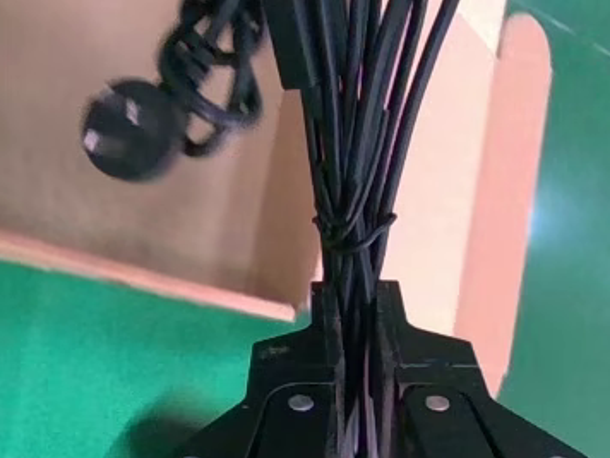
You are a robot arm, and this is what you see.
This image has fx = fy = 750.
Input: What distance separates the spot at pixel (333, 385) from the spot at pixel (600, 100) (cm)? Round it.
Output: 55cm
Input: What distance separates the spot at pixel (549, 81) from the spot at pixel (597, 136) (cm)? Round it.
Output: 7cm
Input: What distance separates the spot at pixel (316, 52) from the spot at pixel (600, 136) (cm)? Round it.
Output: 52cm
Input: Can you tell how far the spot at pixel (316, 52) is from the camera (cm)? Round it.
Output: 13cm
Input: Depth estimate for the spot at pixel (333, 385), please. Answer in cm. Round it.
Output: 12cm
